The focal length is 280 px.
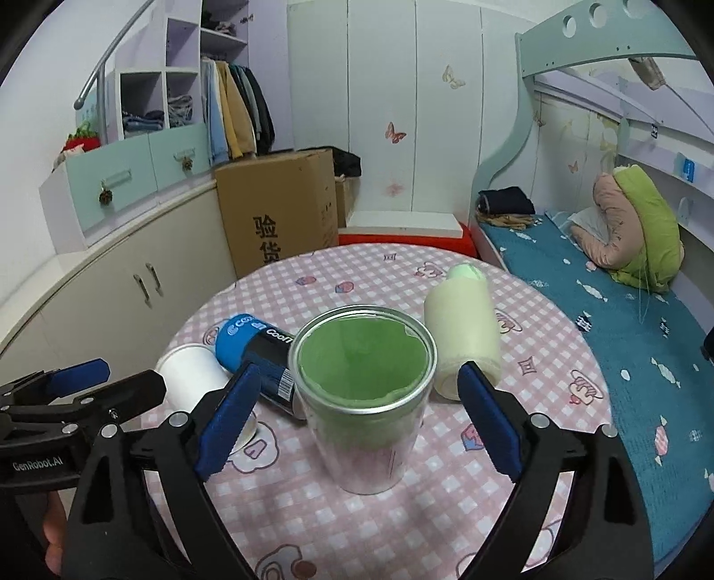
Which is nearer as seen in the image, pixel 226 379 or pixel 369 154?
pixel 226 379

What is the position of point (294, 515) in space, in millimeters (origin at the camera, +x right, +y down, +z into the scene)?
(-47, 170, 153)

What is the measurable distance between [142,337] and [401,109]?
166.6 cm

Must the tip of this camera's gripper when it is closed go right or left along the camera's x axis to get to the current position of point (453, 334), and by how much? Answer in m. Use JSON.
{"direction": "right", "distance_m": 0.082}

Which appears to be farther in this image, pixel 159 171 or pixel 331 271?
pixel 159 171

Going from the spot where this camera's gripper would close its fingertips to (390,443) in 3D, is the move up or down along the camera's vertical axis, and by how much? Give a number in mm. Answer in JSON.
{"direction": "down", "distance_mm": 38}

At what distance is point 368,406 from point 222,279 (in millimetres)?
1229

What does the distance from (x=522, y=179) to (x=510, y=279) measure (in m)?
1.460

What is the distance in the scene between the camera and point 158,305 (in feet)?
2.504

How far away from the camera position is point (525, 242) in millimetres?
1181

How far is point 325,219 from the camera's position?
1131mm

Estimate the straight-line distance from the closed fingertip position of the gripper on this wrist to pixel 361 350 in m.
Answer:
0.023

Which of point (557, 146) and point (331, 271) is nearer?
point (331, 271)

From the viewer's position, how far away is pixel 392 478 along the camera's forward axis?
15.3 cm

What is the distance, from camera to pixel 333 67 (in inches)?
48.20

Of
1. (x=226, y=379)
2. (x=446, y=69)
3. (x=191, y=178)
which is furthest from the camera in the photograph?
(x=446, y=69)

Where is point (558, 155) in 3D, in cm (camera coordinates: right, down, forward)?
(130.0, -86.9, 126.2)

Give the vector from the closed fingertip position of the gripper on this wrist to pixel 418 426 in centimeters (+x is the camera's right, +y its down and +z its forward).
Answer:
(3.2, 3.6, 0.2)

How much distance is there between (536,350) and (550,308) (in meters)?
0.104

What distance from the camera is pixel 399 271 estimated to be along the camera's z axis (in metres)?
0.441

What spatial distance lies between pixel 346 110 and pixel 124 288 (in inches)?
57.10

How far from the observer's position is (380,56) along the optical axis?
115.5cm

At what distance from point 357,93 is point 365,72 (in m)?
0.149

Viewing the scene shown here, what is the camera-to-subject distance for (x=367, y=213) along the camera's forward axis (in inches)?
65.09

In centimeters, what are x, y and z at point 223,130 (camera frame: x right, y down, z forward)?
(-60.8, -73.2, 99.7)

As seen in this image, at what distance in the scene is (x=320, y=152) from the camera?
3.398 feet

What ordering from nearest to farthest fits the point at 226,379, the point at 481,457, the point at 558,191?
1. the point at 481,457
2. the point at 226,379
3. the point at 558,191
